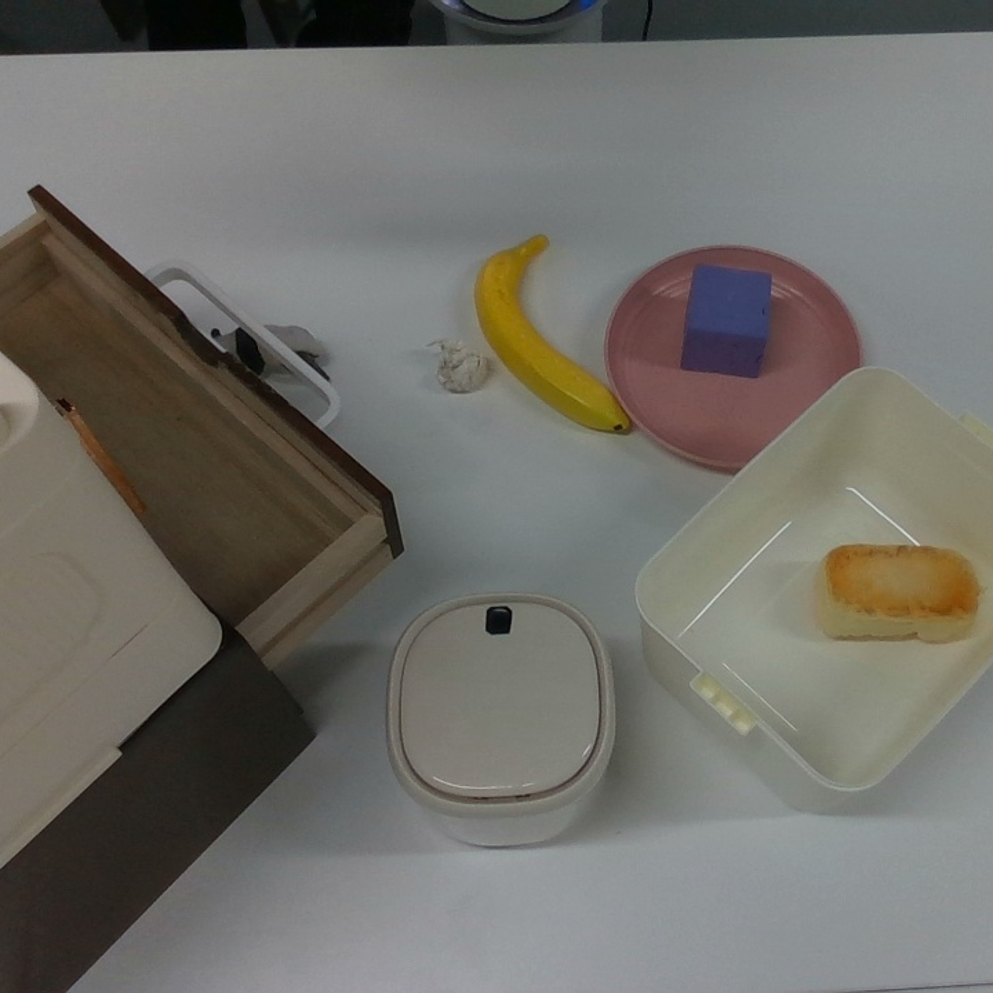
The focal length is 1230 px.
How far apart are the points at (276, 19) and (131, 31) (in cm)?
9.3
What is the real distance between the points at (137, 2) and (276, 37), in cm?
9.1
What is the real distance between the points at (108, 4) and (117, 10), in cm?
0.7
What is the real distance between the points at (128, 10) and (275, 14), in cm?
9.3
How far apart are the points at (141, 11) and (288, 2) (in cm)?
10.1
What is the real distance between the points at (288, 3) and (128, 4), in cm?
10.0
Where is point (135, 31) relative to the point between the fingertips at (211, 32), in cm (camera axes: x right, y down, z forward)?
-4.2, -0.3, 0.7
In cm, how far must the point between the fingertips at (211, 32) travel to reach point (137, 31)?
4.3
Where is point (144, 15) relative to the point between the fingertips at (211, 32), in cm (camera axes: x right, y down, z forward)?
-4.0, -1.3, 1.2
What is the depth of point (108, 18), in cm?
64.5
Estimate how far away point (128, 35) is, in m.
0.65
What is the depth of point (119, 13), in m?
0.64
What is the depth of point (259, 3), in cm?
60.3
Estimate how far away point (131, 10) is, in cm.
64.6
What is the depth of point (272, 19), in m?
0.61
